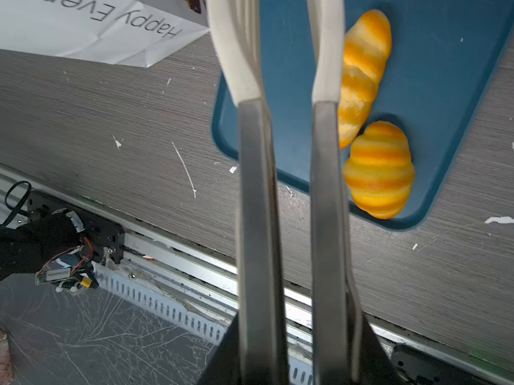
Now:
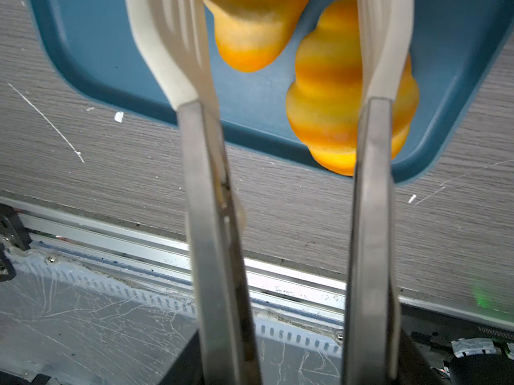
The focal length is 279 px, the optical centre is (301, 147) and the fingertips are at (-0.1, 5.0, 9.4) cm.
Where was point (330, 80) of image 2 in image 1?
[369, 156]
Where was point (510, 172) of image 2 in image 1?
[476, 232]
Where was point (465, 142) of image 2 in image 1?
[445, 208]
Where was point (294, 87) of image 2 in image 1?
[349, 159]
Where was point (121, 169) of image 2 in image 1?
[219, 205]
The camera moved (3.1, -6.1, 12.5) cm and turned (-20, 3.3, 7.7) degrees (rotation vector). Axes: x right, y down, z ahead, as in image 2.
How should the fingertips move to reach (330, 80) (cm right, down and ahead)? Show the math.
Match in image 1: (369, 156)
Lens distortion: small, but non-square pixels can throw off triangulation
Estimated depth ≈ 12.7 cm
Right of the camera ≈ 1.3 cm
Down from the camera ≈ -2.9 cm
Offset = (right, down, depth) - fingertips = (1.3, -2.9, 12.7) - (-0.1, 5.0, 9.4) = (1.4, -7.9, 3.3) cm
Would the fingertips close on that exact spot? no
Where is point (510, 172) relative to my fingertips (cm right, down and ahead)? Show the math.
Match in image 1: (476, 232)
Lens distortion: small, but non-square pixels can throw off triangulation
Estimated depth ≈ 18.1 cm
Right of the camera ≈ 13.7 cm
Down from the camera ≈ 1.5 cm
Offset = (right, down, depth) - fingertips = (13.7, 1.5, 18.1) - (-0.1, 5.0, 9.4) = (13.8, -3.5, 8.7) cm
Would the fingertips close on that exact spot? no
